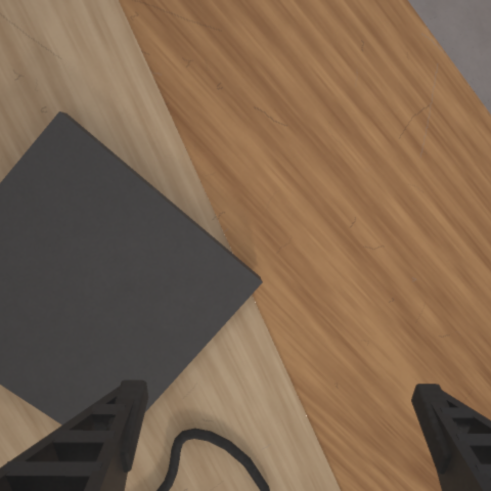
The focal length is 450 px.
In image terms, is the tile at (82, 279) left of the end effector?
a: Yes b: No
a
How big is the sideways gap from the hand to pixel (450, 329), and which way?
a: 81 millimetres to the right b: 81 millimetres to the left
a
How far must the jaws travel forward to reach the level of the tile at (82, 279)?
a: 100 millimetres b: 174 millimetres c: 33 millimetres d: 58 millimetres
d
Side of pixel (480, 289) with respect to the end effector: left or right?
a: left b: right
b
